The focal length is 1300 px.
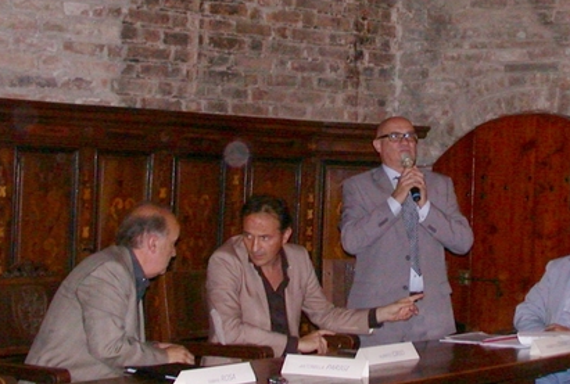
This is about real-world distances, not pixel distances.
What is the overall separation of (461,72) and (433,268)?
212 centimetres

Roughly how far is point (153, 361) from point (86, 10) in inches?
86.6

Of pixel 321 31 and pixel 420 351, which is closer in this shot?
pixel 420 351

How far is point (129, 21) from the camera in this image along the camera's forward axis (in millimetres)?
6422

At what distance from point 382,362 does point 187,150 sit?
2.37 m

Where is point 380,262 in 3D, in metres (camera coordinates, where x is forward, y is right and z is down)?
(5.66, 0.42, 0.31)

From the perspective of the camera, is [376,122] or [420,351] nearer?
[420,351]

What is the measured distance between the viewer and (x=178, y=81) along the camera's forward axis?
6.66 metres

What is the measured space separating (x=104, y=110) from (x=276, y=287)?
135cm

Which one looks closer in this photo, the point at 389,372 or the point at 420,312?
the point at 389,372

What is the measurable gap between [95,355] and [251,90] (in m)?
2.66

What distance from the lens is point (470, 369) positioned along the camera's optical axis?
14.9 feet

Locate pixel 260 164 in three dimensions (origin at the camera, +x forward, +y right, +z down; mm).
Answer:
(6984, -133, -149)

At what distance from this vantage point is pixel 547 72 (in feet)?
23.6

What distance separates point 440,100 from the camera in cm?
760

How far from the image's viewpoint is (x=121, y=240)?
475 centimetres

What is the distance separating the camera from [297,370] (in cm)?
424

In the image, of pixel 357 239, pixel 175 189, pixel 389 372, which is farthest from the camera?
pixel 175 189

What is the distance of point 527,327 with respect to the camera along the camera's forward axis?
19.7 ft

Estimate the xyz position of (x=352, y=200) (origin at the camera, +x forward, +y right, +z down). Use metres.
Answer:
(5.72, 0.30, 0.04)

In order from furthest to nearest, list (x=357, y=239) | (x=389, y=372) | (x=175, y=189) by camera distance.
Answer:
(x=175, y=189)
(x=357, y=239)
(x=389, y=372)

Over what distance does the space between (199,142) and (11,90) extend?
1.10 meters

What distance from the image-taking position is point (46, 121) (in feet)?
19.7
